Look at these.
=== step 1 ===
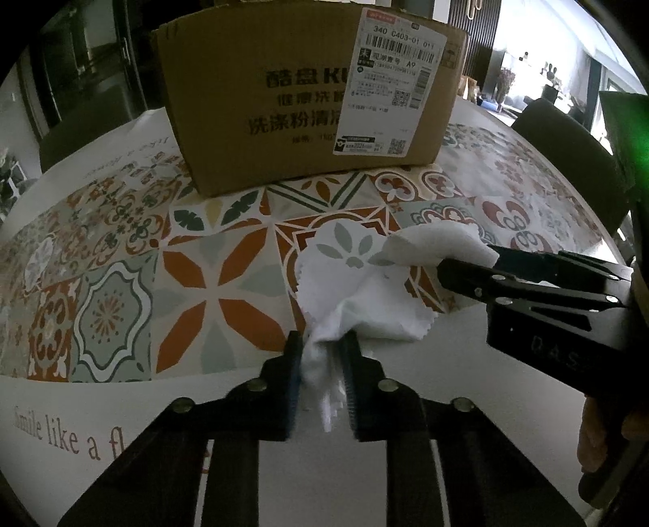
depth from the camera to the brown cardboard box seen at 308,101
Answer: about 14.2 centimeters
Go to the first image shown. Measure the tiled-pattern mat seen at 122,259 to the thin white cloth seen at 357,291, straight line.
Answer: about 18.6 centimeters
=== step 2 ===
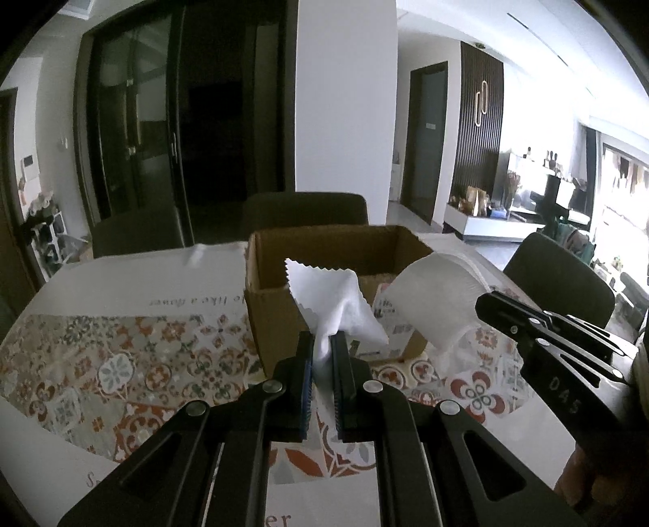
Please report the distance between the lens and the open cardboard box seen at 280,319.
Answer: about 24.7 centimeters
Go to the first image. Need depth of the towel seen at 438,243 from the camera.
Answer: about 13.3 centimeters
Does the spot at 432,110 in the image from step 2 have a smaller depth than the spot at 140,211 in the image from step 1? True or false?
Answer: false
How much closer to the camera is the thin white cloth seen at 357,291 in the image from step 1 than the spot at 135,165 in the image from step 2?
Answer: 106.0 centimeters
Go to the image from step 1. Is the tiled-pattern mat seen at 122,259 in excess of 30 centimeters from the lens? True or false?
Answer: false
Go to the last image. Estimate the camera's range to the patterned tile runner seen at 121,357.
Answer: about 30.6 centimeters
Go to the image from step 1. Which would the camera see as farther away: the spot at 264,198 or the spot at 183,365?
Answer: the spot at 264,198
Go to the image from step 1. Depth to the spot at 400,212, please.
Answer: about 18.4 centimeters
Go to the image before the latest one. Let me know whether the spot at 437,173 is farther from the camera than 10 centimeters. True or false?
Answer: true
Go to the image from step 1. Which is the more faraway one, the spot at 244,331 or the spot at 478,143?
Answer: the spot at 478,143
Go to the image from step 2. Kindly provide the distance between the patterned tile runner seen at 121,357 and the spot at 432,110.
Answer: about 352.7 centimeters
